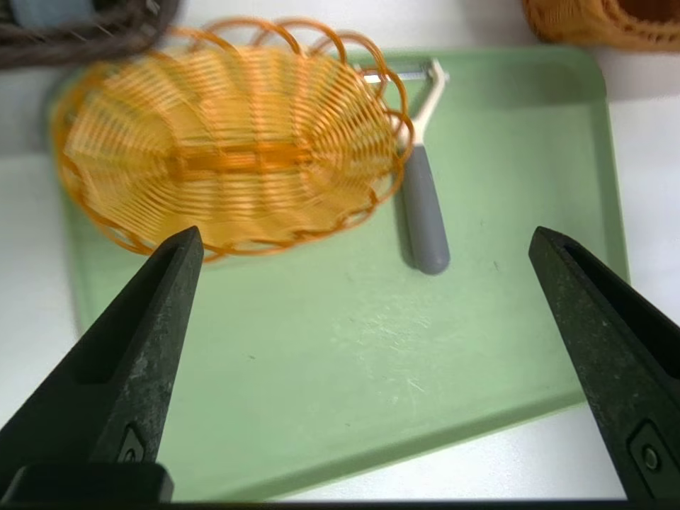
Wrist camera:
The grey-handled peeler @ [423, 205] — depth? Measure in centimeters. approximately 30.0 cm
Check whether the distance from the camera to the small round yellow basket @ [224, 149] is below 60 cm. yes
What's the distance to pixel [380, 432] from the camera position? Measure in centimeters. approximately 30.8 cm
